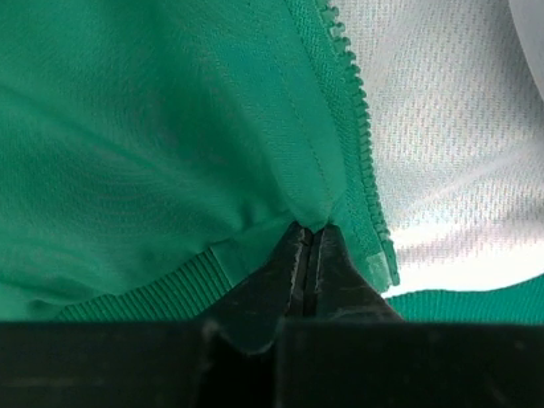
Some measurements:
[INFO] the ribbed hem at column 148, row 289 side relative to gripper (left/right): Left.
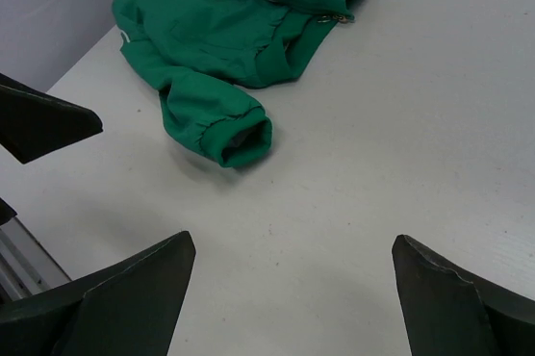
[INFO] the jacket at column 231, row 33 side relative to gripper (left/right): Left.
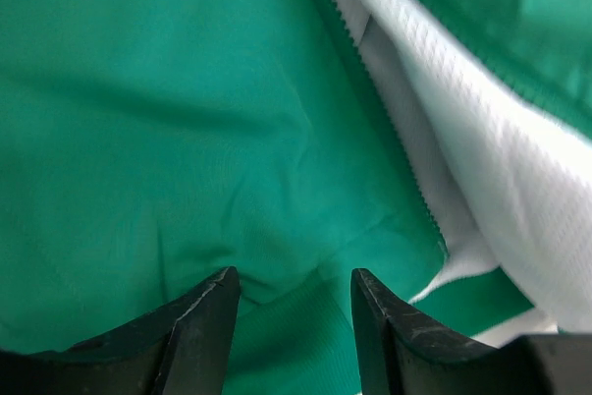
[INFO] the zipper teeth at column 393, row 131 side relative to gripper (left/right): Right.
